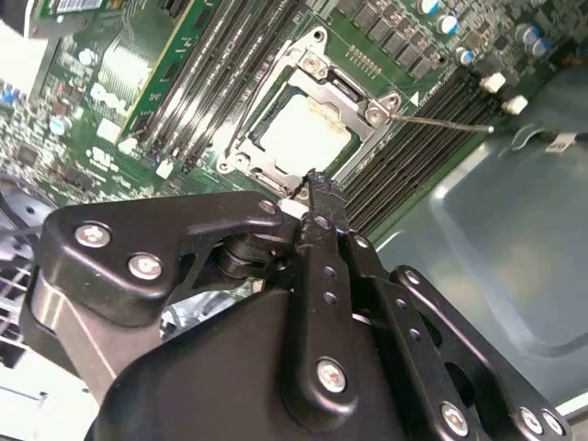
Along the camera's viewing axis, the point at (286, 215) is 12.4 cm out.
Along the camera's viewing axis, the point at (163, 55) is 16.3 cm out.
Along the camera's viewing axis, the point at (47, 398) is 22.8 cm out.
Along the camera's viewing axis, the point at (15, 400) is 22.8 cm out.
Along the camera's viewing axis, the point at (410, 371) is 7.2 cm out.
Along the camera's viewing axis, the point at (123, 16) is 18.3 cm out.
